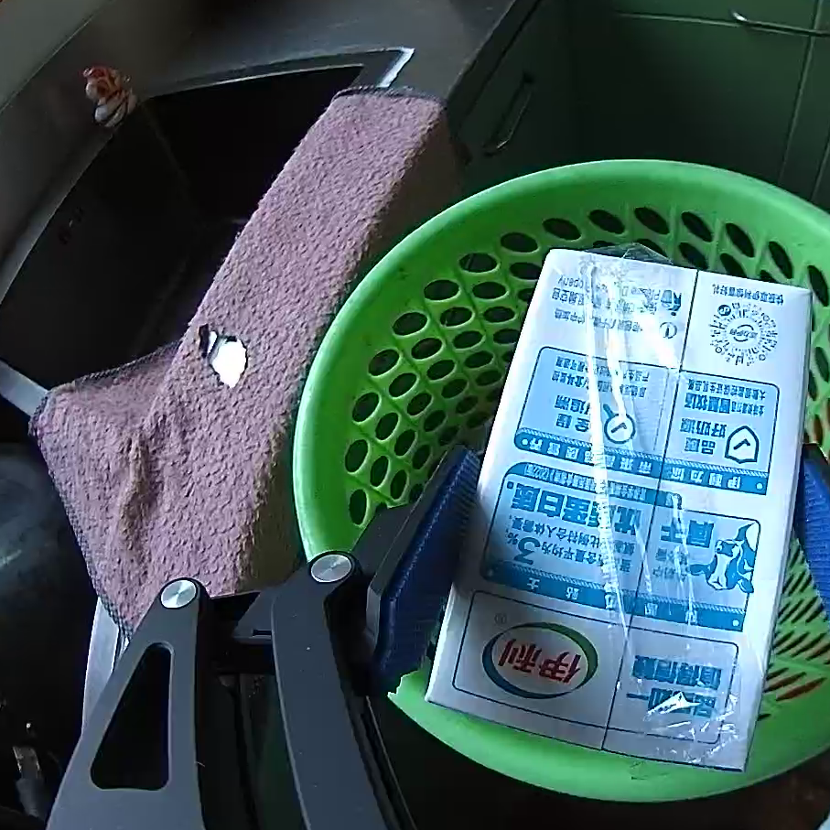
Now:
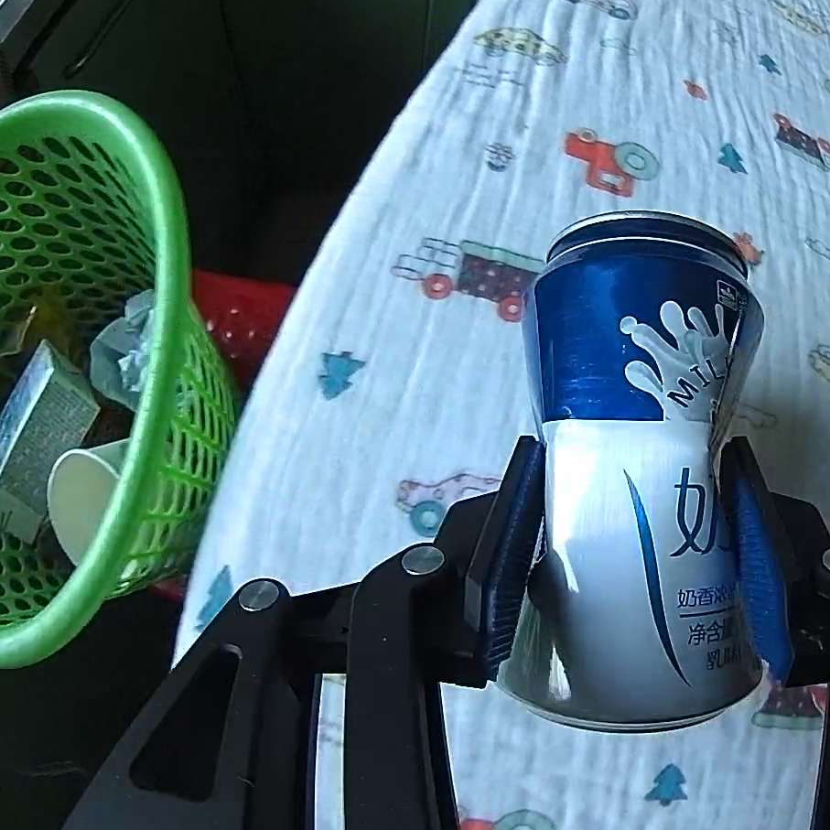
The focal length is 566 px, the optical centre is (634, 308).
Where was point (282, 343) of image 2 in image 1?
out of view
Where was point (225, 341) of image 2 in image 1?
hidden
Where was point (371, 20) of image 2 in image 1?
[734, 136]
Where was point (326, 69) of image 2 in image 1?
hidden
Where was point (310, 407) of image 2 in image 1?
out of view
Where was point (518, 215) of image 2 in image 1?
out of view
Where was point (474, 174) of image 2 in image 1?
out of view
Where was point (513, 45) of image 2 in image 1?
out of view
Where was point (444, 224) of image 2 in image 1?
out of view
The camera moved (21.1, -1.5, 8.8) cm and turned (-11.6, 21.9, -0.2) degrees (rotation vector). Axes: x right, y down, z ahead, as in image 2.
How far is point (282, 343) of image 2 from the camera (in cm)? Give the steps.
In image 1: out of view, so can't triangulate
Depth ≈ 17.8 cm
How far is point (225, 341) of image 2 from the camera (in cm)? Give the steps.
In image 1: hidden, so can't triangulate
Depth ≈ 35.1 cm
